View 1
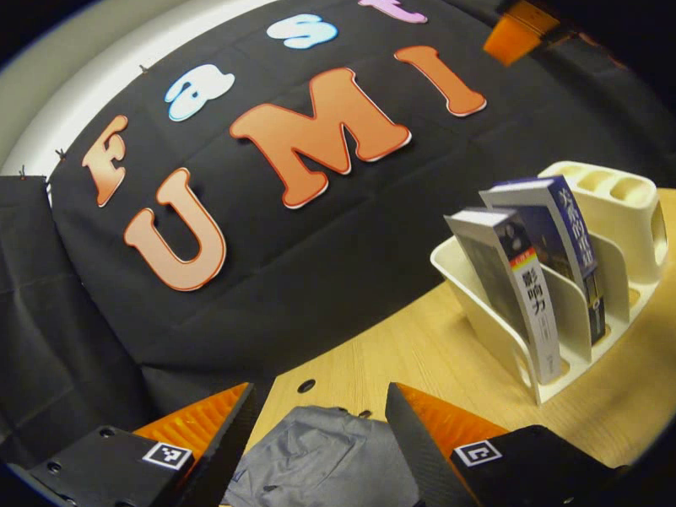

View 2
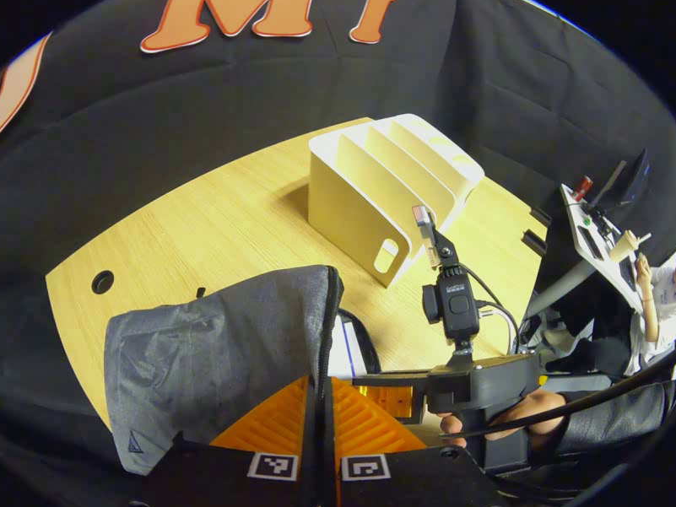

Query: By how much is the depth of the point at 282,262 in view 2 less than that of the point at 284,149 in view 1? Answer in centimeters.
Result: 12.8
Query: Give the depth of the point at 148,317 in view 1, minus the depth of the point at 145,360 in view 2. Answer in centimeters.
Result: 44.3
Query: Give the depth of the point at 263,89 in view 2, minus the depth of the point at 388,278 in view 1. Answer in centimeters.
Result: -19.5
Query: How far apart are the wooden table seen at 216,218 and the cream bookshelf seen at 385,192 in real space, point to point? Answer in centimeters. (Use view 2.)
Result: 34.0
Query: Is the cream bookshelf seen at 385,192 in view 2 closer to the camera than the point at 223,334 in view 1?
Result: yes
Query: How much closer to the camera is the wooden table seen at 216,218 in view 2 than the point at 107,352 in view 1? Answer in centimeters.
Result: 12.6
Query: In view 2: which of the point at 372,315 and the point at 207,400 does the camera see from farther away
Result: point at 372,315
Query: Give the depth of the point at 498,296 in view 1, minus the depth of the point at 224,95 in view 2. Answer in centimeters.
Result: -12.7
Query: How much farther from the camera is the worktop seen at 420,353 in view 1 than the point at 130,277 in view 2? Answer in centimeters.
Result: 11.3
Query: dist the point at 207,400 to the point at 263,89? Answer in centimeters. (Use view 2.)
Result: 68.7
